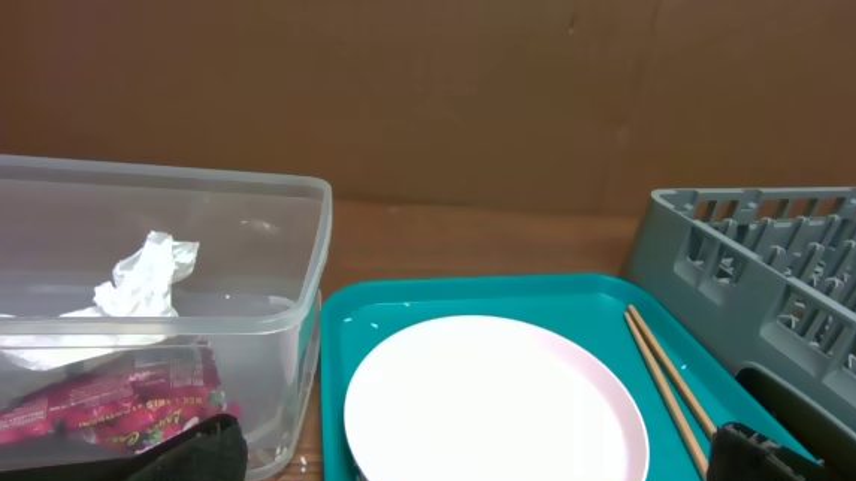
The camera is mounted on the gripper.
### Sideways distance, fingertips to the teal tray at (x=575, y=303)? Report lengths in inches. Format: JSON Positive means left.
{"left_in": -3.6}

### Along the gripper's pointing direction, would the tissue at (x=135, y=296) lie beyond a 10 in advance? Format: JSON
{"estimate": false}

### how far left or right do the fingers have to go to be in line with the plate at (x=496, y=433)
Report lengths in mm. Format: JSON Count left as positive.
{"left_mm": -11}

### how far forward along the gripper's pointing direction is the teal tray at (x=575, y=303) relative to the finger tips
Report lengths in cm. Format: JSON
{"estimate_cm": 32.6}

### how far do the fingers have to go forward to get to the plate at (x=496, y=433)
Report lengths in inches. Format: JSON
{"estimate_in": 6.2}

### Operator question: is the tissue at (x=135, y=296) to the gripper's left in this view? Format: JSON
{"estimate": true}

